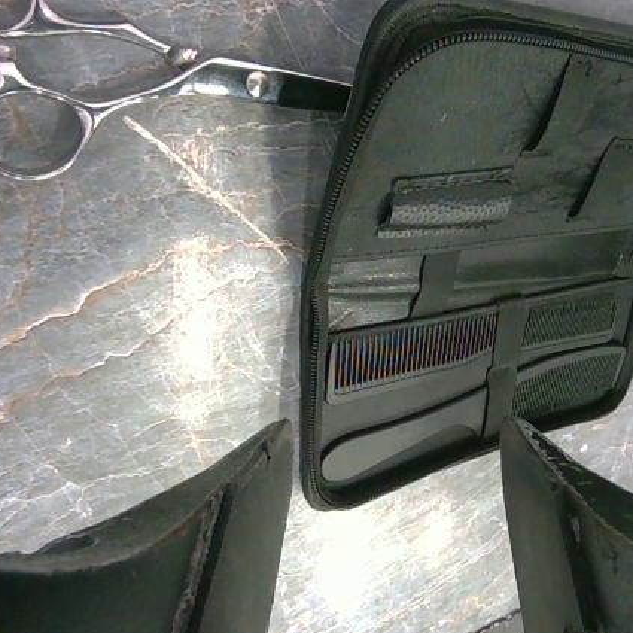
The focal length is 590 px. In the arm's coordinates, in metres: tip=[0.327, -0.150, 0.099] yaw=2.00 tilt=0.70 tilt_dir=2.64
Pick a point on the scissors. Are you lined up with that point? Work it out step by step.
Scissors: pixel (204, 75)
Going straight down, the gripper lands at: (260, 315)
Offset right in the picture ≈ -0.010 m
Offset up in the picture ≈ 0.082 m
Picture right, in the arm's axes = (cos(yaw), sin(yaw)) = (cos(2.00), sin(2.00)) = (-0.416, 0.909)
Picture up, in the arm's axes = (-sin(yaw), cos(yaw)) = (-0.909, -0.416)
Move = offset right * picture right + offset up * picture up = -0.010 * (-0.416, 0.909) + 0.082 * (-0.909, -0.416) = (-0.070, -0.043) m
Target = tip + move = (0.327, -0.150) + (-0.070, -0.043) = (0.257, -0.193) m
Length of the move = sqrt((-0.070)^2 + (-0.043)^2) = 0.082 m
Lined up (within 0.02 m)? 0.082 >= 0.02, so no
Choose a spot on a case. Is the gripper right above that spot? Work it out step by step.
Case: pixel (525, 148)
Going straight down, the gripper lands at: (260, 315)
Offset right in the picture ≈ 0.098 m
Offset up in the picture ≈ 0.055 m
Picture right, in the arm's axes = (cos(yaw), sin(yaw)) = (cos(2.00), sin(2.00)) = (-0.416, 0.909)
Picture up, in the arm's axes = (-sin(yaw), cos(yaw)) = (-0.909, -0.416)
Move = offset right * picture right + offset up * picture up = 0.098 * (-0.416, 0.909) + 0.055 * (-0.909, -0.416) = (-0.091, 0.066) m
Target = tip + move = (0.327, -0.150) + (-0.091, 0.066) = (0.236, -0.084) m
Length of the move = sqrt((-0.091)^2 + 0.066^2) = 0.112 m
Lined up (within 0.02 m)? 0.112 >= 0.02, so no
